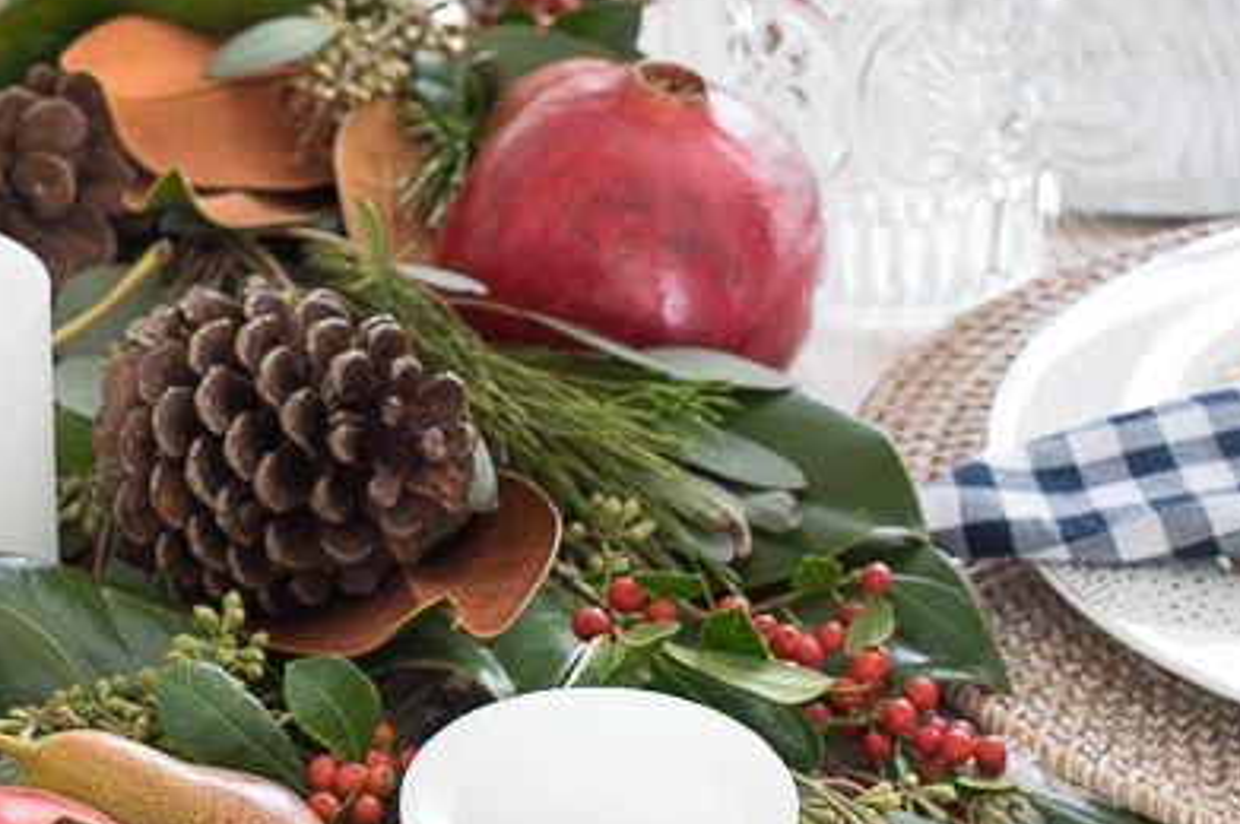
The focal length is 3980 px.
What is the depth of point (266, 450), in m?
0.788
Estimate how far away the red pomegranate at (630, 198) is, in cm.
89.0
